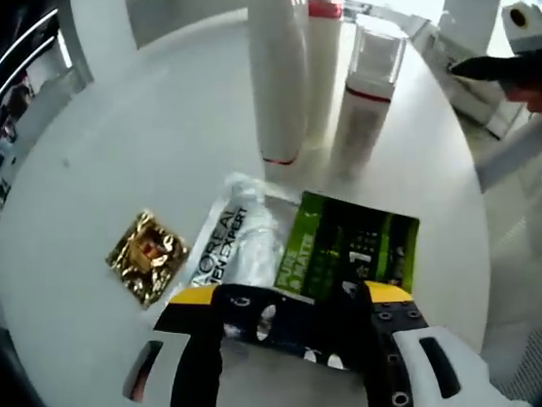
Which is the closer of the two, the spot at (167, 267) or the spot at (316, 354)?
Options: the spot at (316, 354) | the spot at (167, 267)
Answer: the spot at (316, 354)
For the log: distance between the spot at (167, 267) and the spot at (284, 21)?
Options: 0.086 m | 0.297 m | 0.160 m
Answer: 0.160 m
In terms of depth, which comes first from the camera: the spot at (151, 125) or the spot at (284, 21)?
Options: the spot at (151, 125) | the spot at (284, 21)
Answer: the spot at (284, 21)
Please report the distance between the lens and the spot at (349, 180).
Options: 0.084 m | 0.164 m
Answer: 0.164 m
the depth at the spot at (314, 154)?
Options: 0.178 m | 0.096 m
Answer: 0.178 m
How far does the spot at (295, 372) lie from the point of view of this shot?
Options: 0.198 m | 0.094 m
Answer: 0.094 m
